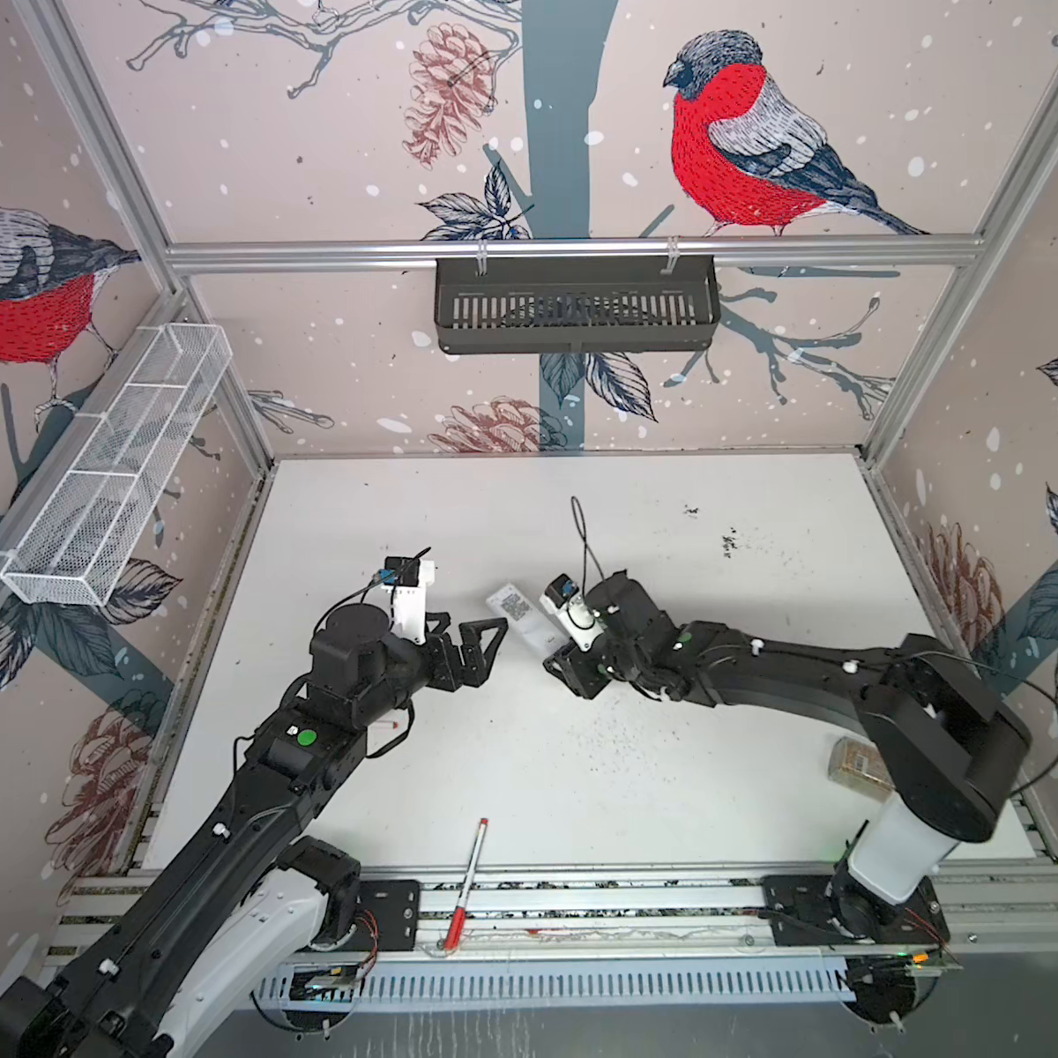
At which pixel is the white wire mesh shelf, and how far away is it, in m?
(145, 409), 0.883 m
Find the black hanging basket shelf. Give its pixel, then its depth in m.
(483, 306), 0.977 m
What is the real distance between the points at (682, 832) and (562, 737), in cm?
19.2
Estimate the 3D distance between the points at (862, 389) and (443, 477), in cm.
80.2
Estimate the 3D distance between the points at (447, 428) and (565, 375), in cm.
25.9
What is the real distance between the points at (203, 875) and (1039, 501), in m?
1.012
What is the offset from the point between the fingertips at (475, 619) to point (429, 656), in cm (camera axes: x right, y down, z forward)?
-4.0, 2.4, -9.1
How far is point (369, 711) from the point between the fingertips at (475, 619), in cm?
18.8
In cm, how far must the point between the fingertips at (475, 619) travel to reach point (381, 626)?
19.4
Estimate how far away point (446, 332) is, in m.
0.953
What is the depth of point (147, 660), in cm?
94.2
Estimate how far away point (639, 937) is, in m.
0.735
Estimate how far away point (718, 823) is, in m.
0.819
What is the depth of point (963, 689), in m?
0.486
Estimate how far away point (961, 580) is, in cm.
102.2
